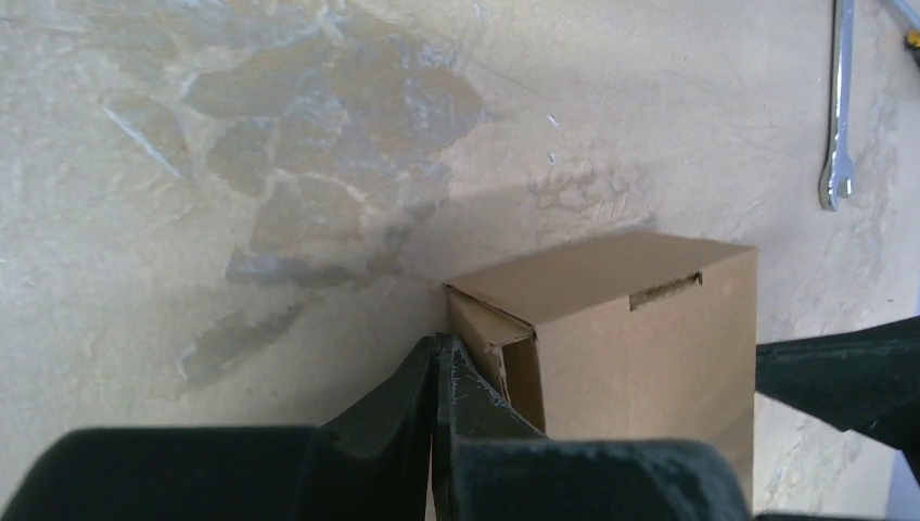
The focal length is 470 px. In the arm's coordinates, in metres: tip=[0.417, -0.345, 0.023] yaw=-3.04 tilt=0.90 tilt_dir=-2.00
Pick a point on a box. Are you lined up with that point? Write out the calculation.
Box: at (604, 326)
Spot straight below the gripper: (442, 341)
Offset right in the image ≈ 0.021 m
Offset up in the image ≈ 0.011 m
Image right, in the arm's axes = (cos(yaw), sin(yaw)) = (cos(-3.04), sin(-3.04)) = (-0.995, -0.101)
Image up, in the arm's axes = (-sin(yaw), cos(yaw)) = (0.101, -0.995)
Move = offset right × image right + offset up × image up = 0.021 × (-0.995, -0.101) + 0.011 × (0.101, -0.995) = (-0.020, -0.013) m
Target = tip + move = (0.417, -0.345) + (-0.020, -0.013) = (0.397, -0.358) m
Length of the move = √((-0.020)² + (-0.013)²) = 0.024 m
Lined up (within 0.02 m)? 0.024 ≥ 0.02, so no
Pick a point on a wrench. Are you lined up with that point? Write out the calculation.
Wrench: at (838, 174)
Spot straight below the gripper: (442, 341)
Offset right in the image ≈ 0.279 m
Offset up in the image ≈ 0.068 m
Image right, in the arm's axes = (cos(yaw), sin(yaw)) = (cos(-3.04), sin(-3.04)) = (-0.995, -0.101)
Image up, in the arm's axes = (-sin(yaw), cos(yaw)) = (0.101, -0.995)
Move = offset right × image right + offset up × image up = 0.279 × (-0.995, -0.101) + 0.068 × (0.101, -0.995) = (-0.271, -0.096) m
Target = tip + move = (0.417, -0.345) + (-0.271, -0.096) = (0.146, -0.441) m
Length of the move = √((-0.271)² + (-0.096)²) = 0.288 m
Lined up (within 0.02 m)? 0.288 ≥ 0.02, so no
